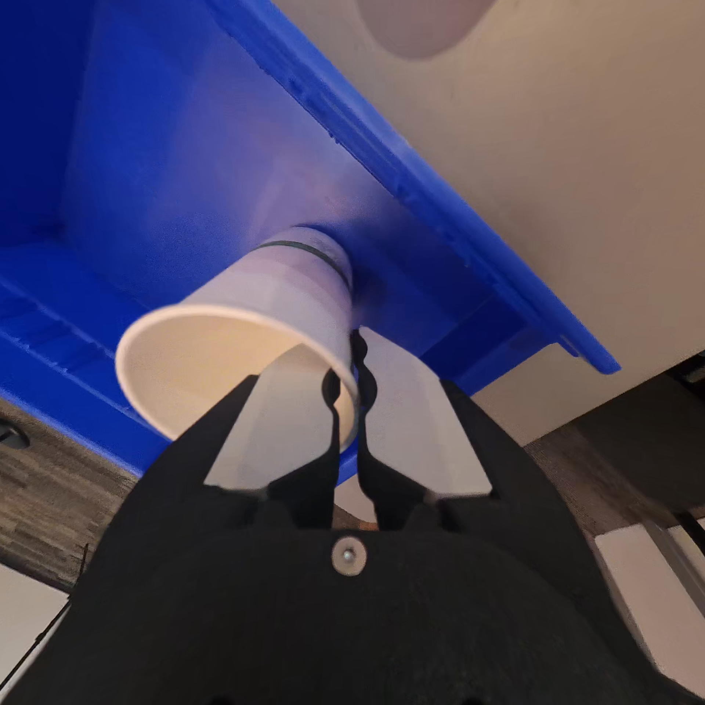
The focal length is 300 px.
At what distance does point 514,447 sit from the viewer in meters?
0.073

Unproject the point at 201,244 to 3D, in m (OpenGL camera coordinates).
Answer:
(-0.104, 0.074, -0.204)

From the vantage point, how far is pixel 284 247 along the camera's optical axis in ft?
0.441

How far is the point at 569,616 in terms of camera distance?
4.3 cm

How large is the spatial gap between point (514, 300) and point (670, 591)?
173.5 cm

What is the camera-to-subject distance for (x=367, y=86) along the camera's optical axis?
14.9 centimetres

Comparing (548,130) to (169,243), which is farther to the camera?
(169,243)

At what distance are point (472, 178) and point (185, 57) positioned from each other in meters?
0.164

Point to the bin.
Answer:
(381,152)

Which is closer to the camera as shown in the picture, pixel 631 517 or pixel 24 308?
pixel 24 308

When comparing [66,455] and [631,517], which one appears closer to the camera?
[631,517]

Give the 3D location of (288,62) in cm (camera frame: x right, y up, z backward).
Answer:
(-1.8, 8.2, -8.4)

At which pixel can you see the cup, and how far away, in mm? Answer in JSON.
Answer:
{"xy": [244, 343], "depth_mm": 135}

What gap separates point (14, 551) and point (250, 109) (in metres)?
4.710

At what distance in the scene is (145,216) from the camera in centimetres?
20.0

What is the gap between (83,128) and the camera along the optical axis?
0.180 m

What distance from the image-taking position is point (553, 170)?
0.153 metres

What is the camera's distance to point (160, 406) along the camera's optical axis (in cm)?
11.9

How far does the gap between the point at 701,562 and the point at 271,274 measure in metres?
1.878
